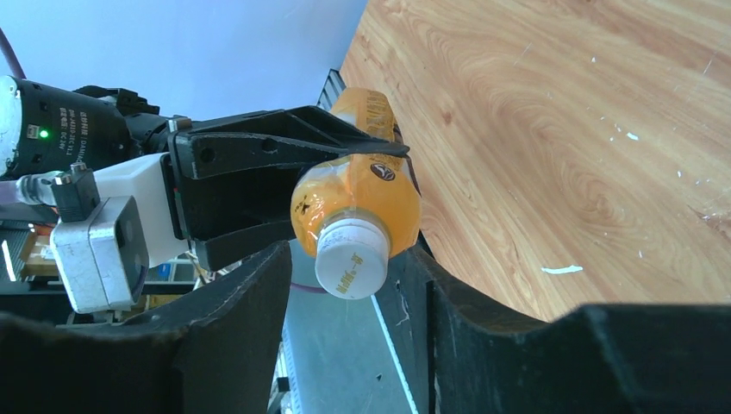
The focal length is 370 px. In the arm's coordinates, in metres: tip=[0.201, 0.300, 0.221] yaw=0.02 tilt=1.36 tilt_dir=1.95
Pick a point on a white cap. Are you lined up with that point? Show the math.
White cap: at (351, 255)
Spot straight below the gripper: (347, 249)
Gap right in the picture ≈ 0.002 m
Gap up in the picture ≈ -0.003 m
Picture right, in the arm's axes = (cos(yaw), sin(yaw)) = (cos(0.02), sin(0.02)) = (1.000, 0.020)
Picture up, in the arm's axes = (-sin(yaw), cos(yaw)) = (-0.020, 1.000)
Move = gap right × picture right + gap up × picture up = 0.002 × (1.000, 0.020) + (-0.003) × (-0.020, 1.000) = (0.002, -0.003) m
Goal = tip + move = (0.201, 0.300) + (0.002, -0.003) = (0.203, 0.297) m
Length of the move = √(0.002² + (-0.003)²) = 0.004 m
Lined up (within 0.02 m)? 0.004 < 0.02, so yes
